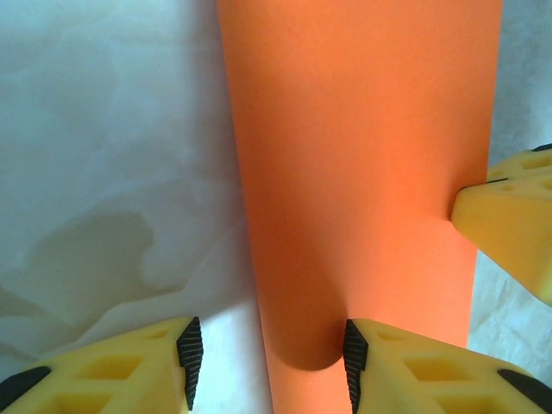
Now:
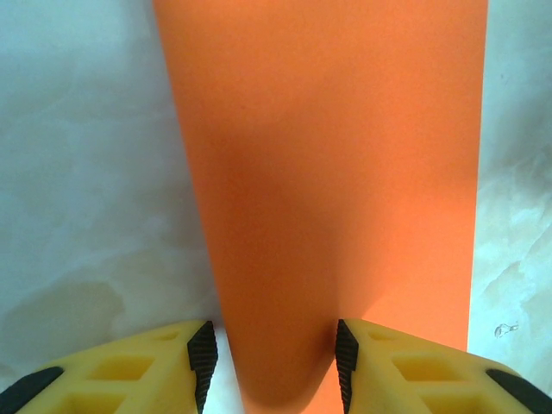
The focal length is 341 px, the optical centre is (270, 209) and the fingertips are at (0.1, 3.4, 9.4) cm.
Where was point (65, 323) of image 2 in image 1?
[97, 255]
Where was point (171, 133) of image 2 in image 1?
[207, 66]
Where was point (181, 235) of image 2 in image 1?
[212, 166]
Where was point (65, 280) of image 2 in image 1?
[98, 209]
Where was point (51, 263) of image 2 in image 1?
[86, 189]
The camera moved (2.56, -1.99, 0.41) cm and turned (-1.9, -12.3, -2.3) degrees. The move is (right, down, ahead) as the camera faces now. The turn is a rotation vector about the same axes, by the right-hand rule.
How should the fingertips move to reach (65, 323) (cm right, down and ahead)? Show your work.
In image 1: (97, 255)
Lens distortion: small
Corrected for the turn = (97, 255) rotated by (1.9, 12.3, 2.3) degrees = (180, 235)
Parallax in x = 180 - 65 = 115 px
Pixels from centre = 180 - 270 = -90 px
Depth = (focal length * move right - pixels from centre * move ahead) / parallax = (341 * 2.56 - (-90) * 0.41) / 115 = (872.96 - (-36.9)) / 115 = 909.86 / 115 = 7.9 cm
Right of the camera = (x - centre x) * depth / focal length = (65 - 270) * 7.9 / 341 = -4.7 cm
Down from the camera = (y - centre y) * depth / focal length = (323 - 209) * 7.9 / 341 = 2.6 cm
From the fingertips = (right, down, depth) - fingertips = (-4.7, 2.6, 7.9) - (0.1, 3.4, 9.4) = (-4.8, -0.8, -1.5) cm
Between the fingers? maybe
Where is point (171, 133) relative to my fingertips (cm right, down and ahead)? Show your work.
In image 1: (207, 66)
Lens distortion: small
Corrected for the turn = (207, 66) rotated by (1.9, 12.3, 2.3) degrees = (287, 54)
Parallax in x = 287 - 171 = 116 px
Pixels from centre = 287 - 270 = 17 px
Depth = (focal length * move right - pixels from centre * move ahead) / parallax = (341 * 2.56 - 17 * 0.41) / 116 = (872.96 - 6.97) / 116 = 865.99 / 116 = 7.5 cm
Right of the camera = (x - centre x) * depth / focal length = (171 - 270) * 7.5 / 341 = -2.2 cm
Down from the camera = (y - centre y) * depth / focal length = (133 - 209) * 7.5 / 341 = -1.7 cm
From the fingertips = (right, down, depth) - fingertips = (-2.2, -1.7, 7.5) - (0.1, 3.4, 9.4) = (-2.3, -5.1, -1.9) cm
Between the fingers? no
